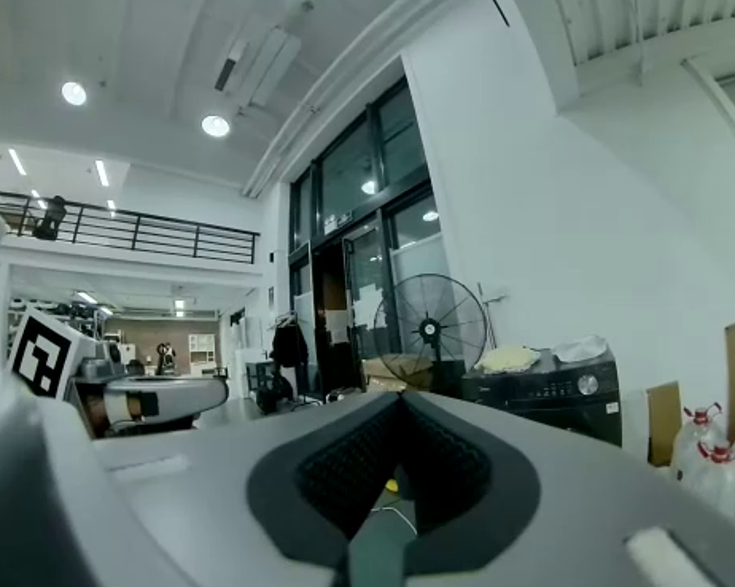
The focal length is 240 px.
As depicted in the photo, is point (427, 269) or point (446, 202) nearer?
point (446, 202)

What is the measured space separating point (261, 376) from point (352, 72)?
5.46 meters

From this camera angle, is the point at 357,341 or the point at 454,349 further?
the point at 357,341

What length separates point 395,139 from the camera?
113.63 inches

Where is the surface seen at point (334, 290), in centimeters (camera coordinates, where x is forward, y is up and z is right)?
(390.4, 5.0, -52.9)

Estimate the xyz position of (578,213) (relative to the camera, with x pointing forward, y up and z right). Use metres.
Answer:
(1.105, 0.482, 1.296)

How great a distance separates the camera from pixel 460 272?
175.8cm

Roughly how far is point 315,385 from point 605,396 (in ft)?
13.08

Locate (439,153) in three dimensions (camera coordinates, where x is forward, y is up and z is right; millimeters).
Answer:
(1898, 1268, 630)

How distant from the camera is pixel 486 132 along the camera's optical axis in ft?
5.09

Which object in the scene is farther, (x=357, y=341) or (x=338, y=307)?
(x=338, y=307)

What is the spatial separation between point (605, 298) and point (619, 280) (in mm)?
135

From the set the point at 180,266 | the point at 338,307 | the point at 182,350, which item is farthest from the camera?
the point at 182,350

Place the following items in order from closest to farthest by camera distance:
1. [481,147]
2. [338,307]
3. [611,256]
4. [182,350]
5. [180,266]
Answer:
[611,256] < [481,147] < [338,307] < [180,266] < [182,350]

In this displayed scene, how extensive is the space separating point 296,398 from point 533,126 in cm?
495.6

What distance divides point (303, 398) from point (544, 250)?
4.25 metres

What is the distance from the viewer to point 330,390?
364.9cm

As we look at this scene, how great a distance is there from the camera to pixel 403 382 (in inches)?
75.76

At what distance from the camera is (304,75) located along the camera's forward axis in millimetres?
3298

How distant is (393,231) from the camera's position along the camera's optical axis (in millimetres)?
2864

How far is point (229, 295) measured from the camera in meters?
6.54

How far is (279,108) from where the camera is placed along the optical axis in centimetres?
389.7

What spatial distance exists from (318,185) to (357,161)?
1.11 metres
